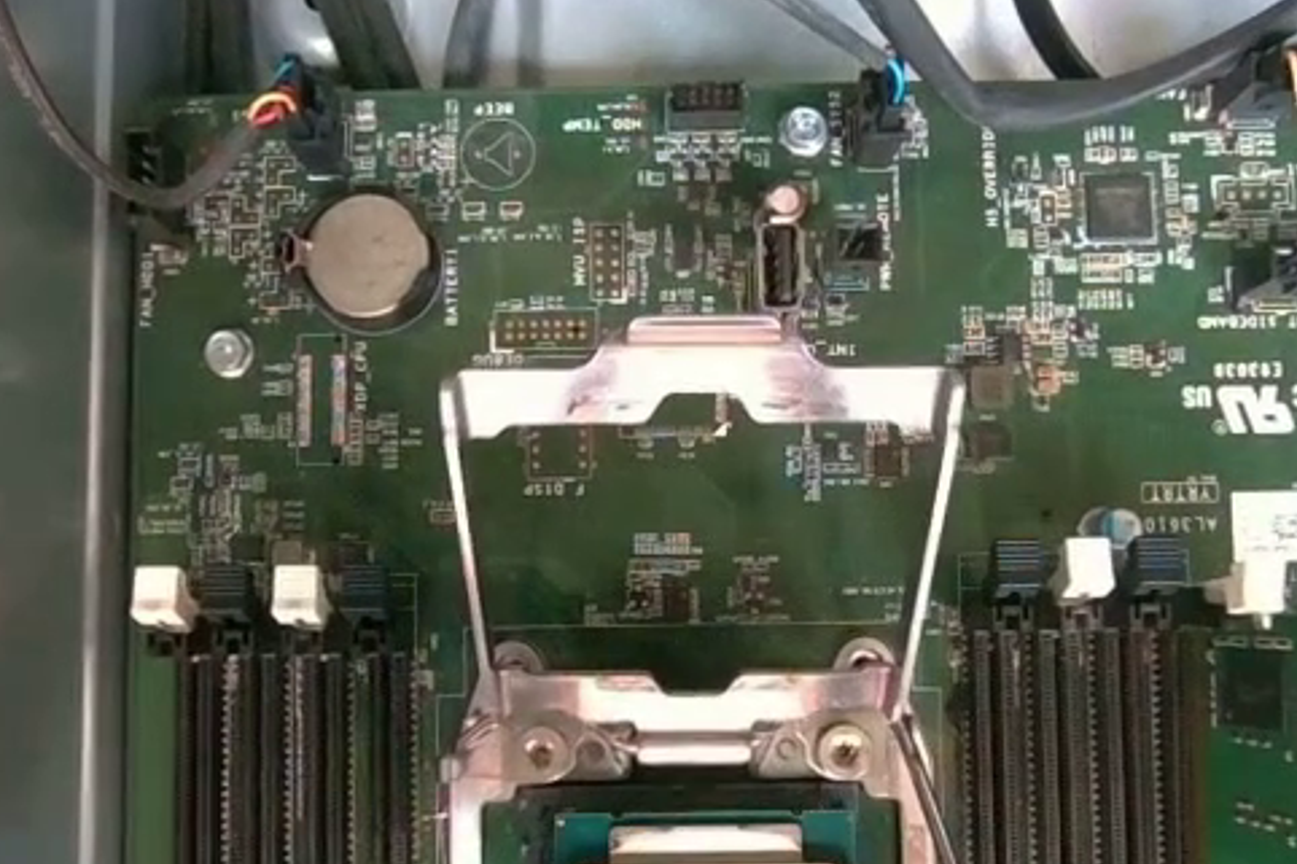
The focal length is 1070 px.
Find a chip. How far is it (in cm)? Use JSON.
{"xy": [1120, 216], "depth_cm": 17.4}
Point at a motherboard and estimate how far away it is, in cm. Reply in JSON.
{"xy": [1217, 674], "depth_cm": 15.8}
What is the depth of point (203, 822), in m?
0.167
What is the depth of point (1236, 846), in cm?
15.4
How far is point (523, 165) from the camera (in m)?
0.176
